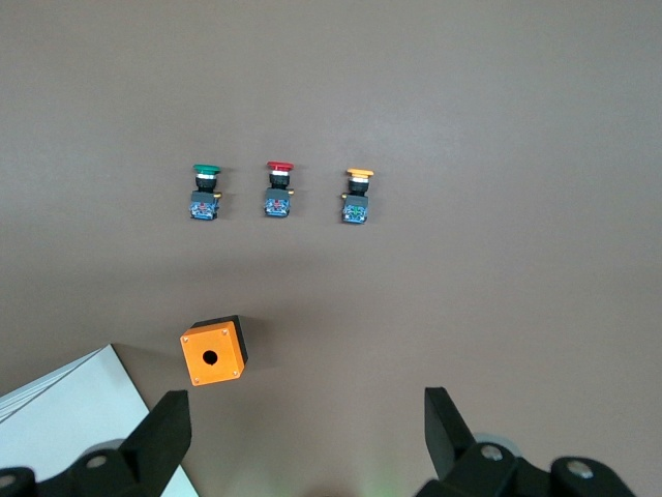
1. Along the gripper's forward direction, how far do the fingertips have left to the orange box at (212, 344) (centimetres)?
40
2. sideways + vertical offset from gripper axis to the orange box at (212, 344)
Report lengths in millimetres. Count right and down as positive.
(-158, 122)
